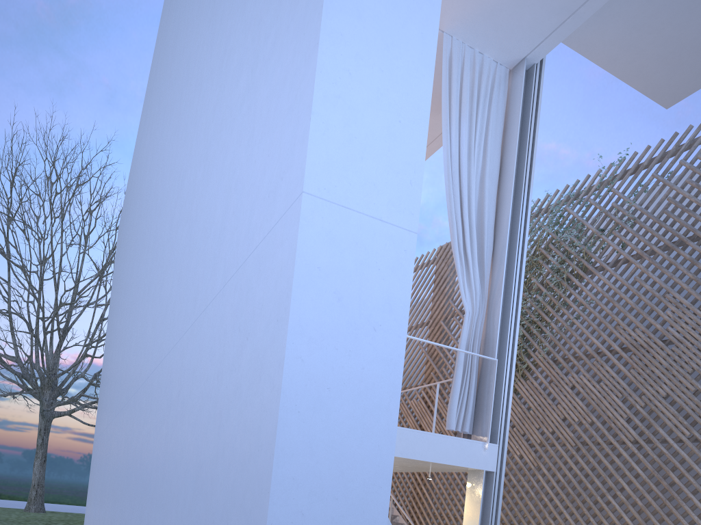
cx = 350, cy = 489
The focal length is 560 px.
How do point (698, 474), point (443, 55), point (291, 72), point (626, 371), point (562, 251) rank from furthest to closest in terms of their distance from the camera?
point (562, 251), point (626, 371), point (698, 474), point (443, 55), point (291, 72)

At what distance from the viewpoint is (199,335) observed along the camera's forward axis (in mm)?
1379

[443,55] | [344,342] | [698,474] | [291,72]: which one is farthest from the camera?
[698,474]

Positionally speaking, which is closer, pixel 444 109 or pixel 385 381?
pixel 385 381

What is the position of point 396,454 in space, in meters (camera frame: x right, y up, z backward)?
(0.25, 0.19, -3.05)

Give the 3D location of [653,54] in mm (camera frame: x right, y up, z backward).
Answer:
(1899, 2726, -3531)

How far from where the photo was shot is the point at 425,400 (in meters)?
6.75

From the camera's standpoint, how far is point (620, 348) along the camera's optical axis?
464 cm

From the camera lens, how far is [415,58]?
0.86 metres

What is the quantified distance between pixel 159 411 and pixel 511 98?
10.2 ft

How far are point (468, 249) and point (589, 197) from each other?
8.50 ft

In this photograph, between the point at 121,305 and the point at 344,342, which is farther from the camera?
the point at 121,305

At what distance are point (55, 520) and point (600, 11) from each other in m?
11.1

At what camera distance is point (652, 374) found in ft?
14.4

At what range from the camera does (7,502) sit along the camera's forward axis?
585 inches

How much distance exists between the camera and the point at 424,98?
0.87 m

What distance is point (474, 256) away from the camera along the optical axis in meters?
3.38

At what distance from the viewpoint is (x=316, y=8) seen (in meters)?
0.82

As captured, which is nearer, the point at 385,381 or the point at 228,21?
the point at 385,381

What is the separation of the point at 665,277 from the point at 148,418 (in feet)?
18.6

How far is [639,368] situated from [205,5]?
3.84 m

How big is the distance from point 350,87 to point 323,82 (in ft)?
0.14

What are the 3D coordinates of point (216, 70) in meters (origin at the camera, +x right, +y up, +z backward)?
(-0.37, 1.17, -1.57)
